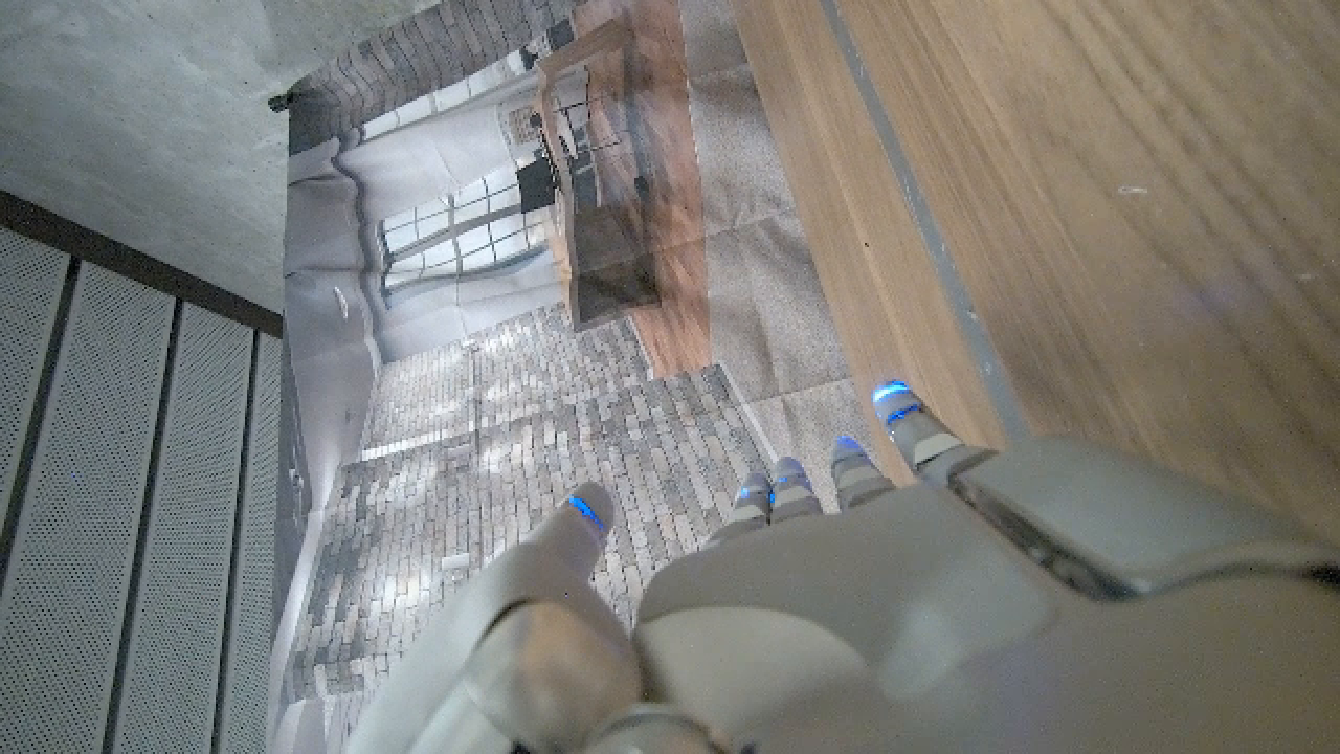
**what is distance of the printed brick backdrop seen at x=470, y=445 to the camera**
0.631 m.

